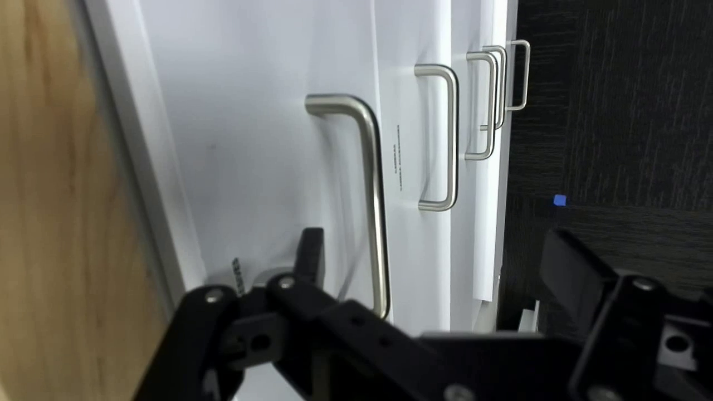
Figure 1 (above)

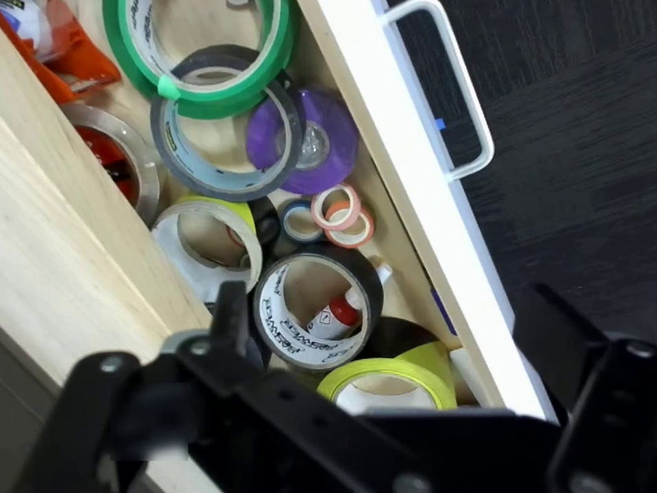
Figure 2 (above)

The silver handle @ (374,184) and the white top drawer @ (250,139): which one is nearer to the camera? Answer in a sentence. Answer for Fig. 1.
The white top drawer is closest.
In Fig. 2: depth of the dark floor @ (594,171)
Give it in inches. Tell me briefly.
Roughly 43.0 inches from the viewpoint.
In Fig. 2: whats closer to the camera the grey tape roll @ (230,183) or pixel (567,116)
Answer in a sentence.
The grey tape roll @ (230,183) is nearer.
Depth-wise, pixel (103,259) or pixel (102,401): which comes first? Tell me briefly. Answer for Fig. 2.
Pixel (102,401), it seems.
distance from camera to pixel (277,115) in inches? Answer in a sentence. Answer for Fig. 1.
I'd say 5.8 inches.
